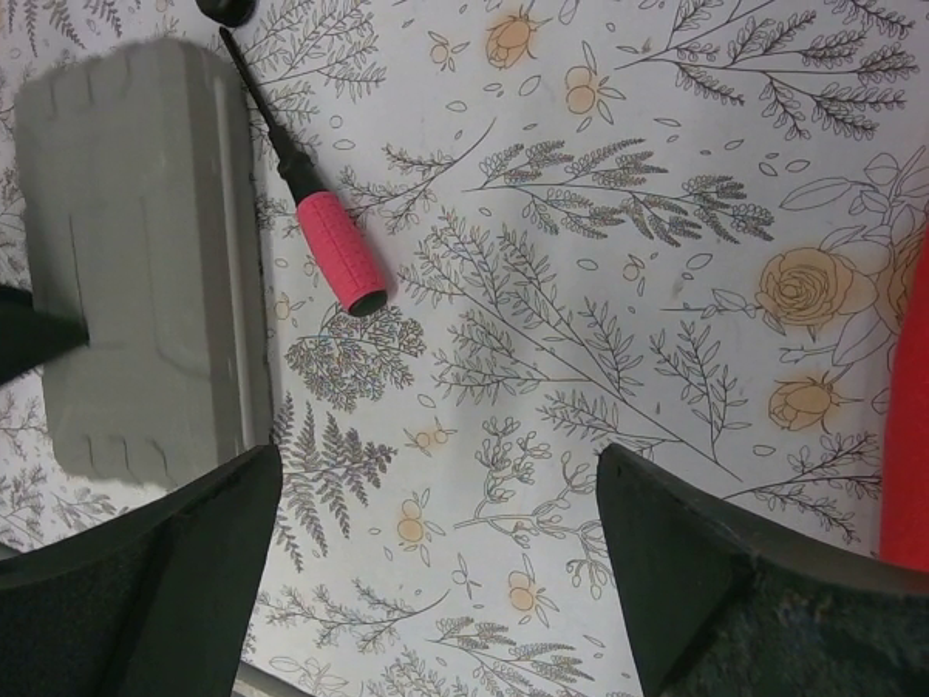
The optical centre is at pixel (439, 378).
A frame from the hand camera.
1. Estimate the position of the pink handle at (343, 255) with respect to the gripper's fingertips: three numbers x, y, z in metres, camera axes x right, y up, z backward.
-0.039, 0.069, -0.103
